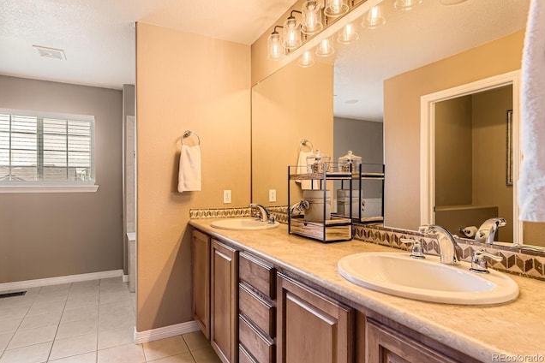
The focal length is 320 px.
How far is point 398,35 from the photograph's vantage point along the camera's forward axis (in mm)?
1482

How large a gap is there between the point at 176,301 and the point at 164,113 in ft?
4.79

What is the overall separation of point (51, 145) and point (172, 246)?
2399 mm

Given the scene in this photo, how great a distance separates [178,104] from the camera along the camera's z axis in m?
2.48

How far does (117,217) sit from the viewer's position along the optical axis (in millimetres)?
3896

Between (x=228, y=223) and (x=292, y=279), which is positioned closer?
(x=292, y=279)

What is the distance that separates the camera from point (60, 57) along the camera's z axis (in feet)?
9.66

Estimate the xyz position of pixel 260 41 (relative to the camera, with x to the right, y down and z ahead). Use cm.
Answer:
(-10, -116, 262)

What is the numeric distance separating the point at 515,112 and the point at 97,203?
4.03 meters

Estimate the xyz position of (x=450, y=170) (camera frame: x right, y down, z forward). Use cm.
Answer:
(72, -4, 129)

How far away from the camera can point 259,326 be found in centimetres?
145

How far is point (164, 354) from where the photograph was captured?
2.18 meters

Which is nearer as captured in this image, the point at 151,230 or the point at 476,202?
the point at 476,202

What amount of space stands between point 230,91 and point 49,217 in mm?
2618

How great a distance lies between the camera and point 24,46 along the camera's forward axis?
2707 millimetres

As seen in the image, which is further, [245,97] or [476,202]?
[245,97]

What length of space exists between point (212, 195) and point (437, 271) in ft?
6.08

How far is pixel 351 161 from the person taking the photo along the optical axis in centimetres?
174

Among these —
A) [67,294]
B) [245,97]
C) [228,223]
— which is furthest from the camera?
[67,294]

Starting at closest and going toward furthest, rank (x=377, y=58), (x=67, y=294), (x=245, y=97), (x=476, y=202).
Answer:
(x=476, y=202)
(x=377, y=58)
(x=245, y=97)
(x=67, y=294)

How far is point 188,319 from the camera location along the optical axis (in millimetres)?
2504

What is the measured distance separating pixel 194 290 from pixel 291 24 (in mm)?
2048

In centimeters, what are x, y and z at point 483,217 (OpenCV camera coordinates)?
(77, 13, 115)
